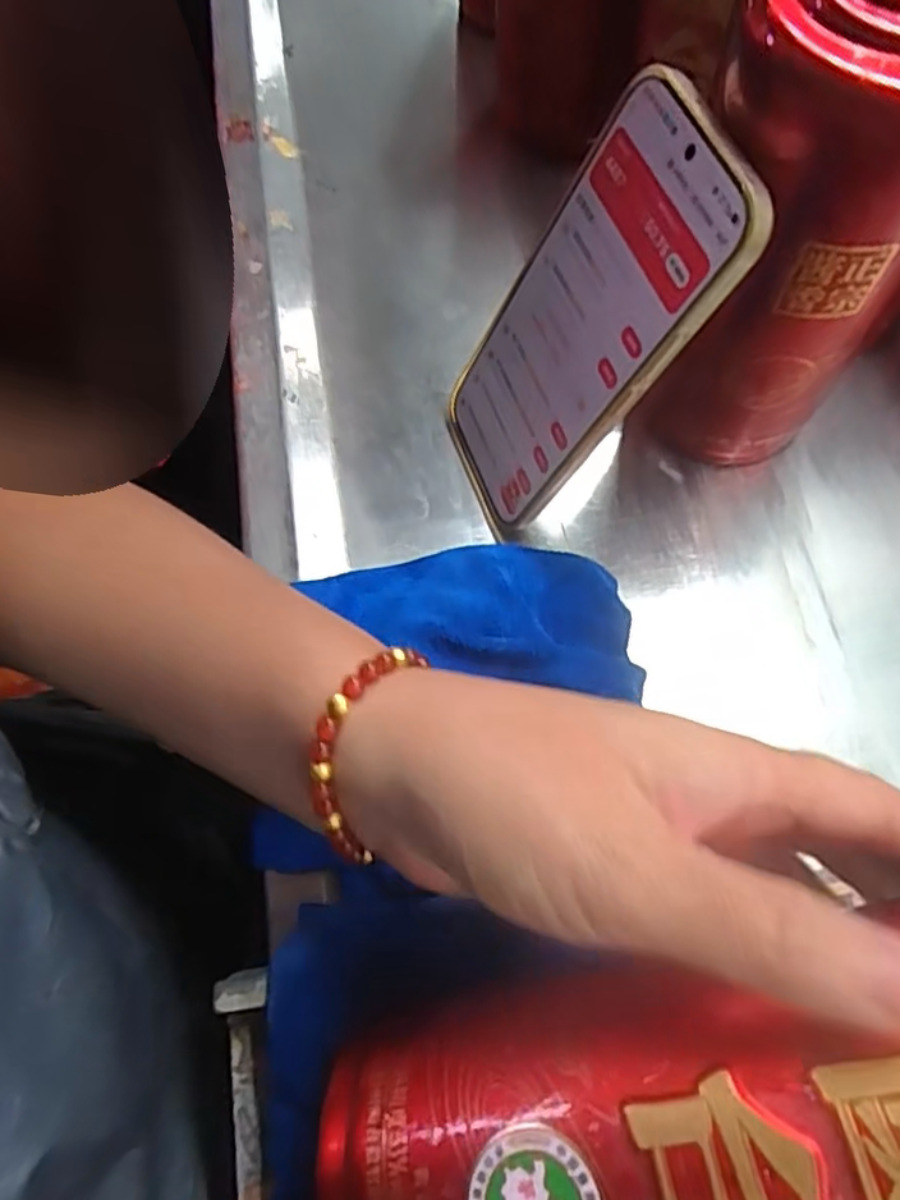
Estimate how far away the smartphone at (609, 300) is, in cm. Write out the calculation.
Opposite edges: (718, 126), (488, 524)
Actual span across the line of sight ≈ 17.2 cm
Span in the image = √((718 − 488)² + (524 − 126)²) = 460 px
Focal length ≈ 760 px
Depth = focal length × actual span / span in the image = 760 × 17.2 / 460 = 28.4 cm
